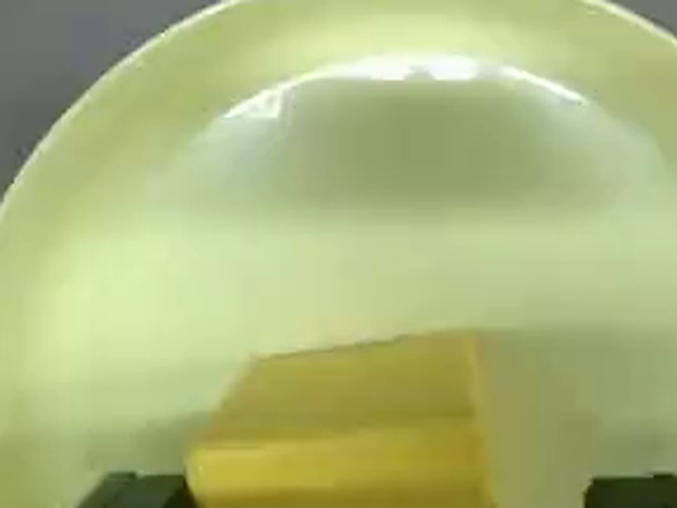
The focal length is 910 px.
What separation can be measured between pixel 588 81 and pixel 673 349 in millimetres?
60

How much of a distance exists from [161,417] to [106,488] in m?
0.058

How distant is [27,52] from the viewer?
19.7cm

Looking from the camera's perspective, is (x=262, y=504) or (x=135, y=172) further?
(x=135, y=172)

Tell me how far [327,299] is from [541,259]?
0.150 feet

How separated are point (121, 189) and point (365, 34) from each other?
0.193ft

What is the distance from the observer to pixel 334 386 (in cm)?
17.2

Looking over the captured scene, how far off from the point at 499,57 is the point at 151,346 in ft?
0.309

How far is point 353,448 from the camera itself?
0.146 m

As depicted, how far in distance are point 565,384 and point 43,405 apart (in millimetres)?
109

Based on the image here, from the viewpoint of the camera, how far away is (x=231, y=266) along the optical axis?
0.639ft

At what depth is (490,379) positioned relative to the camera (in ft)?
0.634

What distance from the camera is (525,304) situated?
19.0 cm

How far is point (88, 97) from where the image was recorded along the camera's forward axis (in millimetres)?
178

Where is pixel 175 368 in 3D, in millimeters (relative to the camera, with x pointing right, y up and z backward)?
(-34, -24, -198)

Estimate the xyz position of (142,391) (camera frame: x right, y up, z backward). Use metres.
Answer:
(-0.041, -0.029, -0.199)

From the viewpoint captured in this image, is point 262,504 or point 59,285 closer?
point 262,504

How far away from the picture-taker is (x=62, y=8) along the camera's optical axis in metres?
0.195

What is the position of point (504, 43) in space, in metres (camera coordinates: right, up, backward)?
(0.033, 0.043, -0.180)

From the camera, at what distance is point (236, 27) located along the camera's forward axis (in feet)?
0.587
